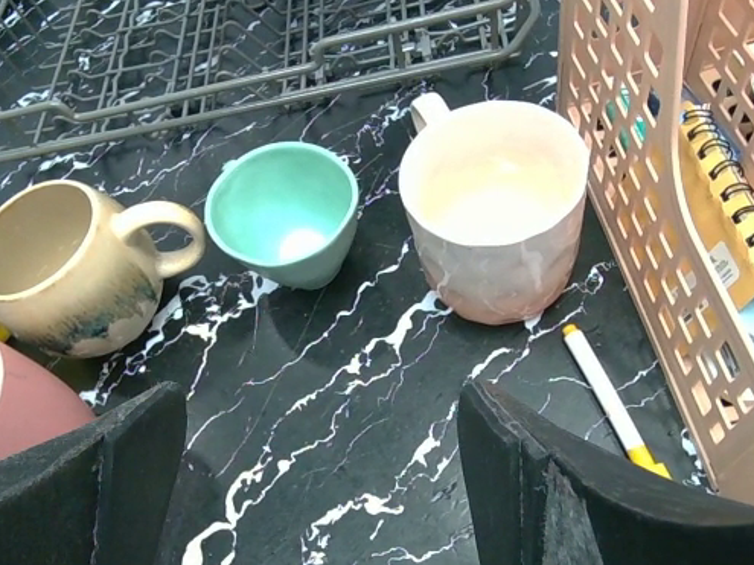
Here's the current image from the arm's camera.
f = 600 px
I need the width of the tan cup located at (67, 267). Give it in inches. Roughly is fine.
4

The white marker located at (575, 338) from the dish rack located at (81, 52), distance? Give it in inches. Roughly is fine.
21

